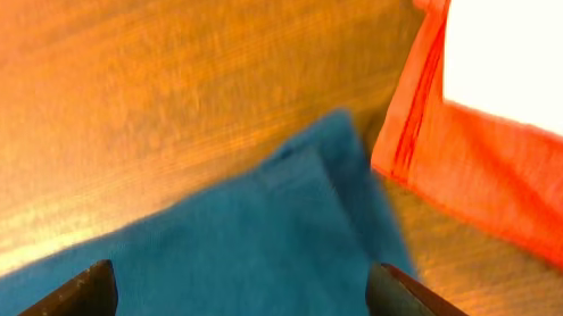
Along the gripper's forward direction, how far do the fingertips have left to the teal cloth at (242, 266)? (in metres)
0.049m

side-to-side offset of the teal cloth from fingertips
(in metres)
left: 0.003m

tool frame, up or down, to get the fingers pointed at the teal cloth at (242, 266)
down

